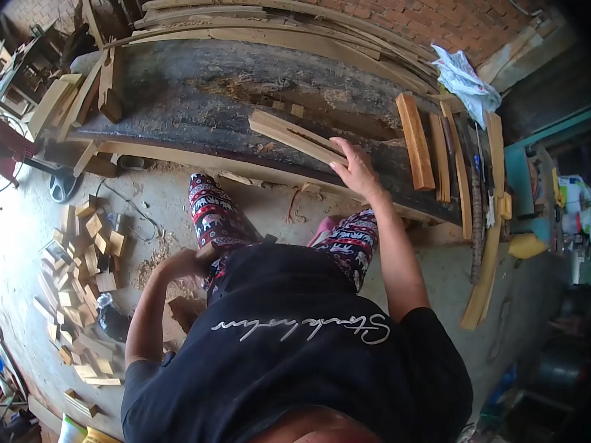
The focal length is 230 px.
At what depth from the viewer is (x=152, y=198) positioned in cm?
105.4

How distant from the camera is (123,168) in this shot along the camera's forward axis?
1033 millimetres

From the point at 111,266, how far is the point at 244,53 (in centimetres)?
122.4

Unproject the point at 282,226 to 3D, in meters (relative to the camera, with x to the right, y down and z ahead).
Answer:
(-0.069, 0.026, 1.163)

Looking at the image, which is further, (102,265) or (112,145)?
(102,265)

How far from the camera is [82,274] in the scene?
2.839 feet

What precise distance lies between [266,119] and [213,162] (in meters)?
0.333

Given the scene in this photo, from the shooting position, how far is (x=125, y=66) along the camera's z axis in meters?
0.447

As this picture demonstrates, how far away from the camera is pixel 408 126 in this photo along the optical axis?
21.12 inches

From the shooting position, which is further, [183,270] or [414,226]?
[414,226]

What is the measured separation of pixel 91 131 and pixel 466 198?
45.46 inches

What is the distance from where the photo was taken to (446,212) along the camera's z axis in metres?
0.555

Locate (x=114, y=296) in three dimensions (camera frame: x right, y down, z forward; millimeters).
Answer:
(-1039, 436, 954)

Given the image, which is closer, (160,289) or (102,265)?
(160,289)

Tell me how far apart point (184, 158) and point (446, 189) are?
844 millimetres

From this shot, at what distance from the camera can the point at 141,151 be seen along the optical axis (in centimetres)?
67.6

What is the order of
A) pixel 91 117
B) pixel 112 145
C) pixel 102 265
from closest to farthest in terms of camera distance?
pixel 91 117 → pixel 112 145 → pixel 102 265

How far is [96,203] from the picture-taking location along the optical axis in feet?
3.253

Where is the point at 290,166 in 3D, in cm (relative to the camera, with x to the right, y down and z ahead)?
(-1.0, -12.6, 51.0)

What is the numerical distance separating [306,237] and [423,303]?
87.4 centimetres

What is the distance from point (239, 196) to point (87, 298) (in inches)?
44.81

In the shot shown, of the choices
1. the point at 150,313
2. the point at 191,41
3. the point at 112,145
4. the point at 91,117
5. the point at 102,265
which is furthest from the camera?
the point at 102,265

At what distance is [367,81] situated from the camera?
1.873 feet
